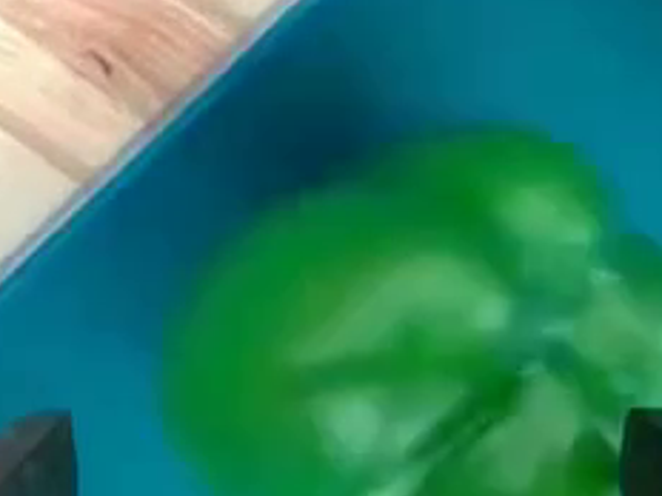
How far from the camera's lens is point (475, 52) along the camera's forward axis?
18.6 centimetres

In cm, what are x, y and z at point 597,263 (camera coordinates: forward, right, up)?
(14.0, 3.9, -0.2)

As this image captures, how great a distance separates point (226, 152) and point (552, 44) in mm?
67

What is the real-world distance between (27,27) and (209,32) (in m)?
0.034

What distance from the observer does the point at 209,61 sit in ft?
0.591

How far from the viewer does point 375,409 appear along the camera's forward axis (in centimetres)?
12.9

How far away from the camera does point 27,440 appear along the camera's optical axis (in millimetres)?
92

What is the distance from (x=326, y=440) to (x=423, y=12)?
0.091 metres

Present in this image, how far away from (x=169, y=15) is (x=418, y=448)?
0.314 feet

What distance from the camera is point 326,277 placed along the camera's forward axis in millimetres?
135

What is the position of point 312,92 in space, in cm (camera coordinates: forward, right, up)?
(18.4, -0.4, 3.0)

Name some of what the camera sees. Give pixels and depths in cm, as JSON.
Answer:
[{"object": "glossy green bell pepper", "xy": [440, 383], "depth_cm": 13.0}]

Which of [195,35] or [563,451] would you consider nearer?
[563,451]

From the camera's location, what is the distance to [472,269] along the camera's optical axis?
0.434 feet

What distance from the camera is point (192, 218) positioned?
18.7cm

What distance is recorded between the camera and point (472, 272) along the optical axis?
0.434 ft

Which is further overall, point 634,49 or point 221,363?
point 634,49
